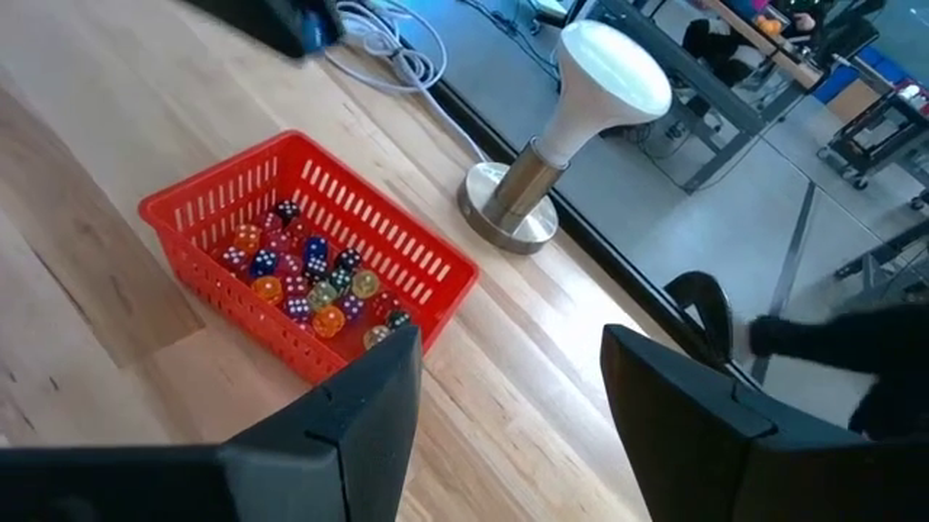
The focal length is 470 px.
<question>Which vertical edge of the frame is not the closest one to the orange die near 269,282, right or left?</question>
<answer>right</answer>
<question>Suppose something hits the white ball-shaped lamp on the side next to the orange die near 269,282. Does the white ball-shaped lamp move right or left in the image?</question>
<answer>right</answer>
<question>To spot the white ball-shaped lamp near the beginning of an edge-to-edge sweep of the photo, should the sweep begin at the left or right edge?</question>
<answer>right</answer>
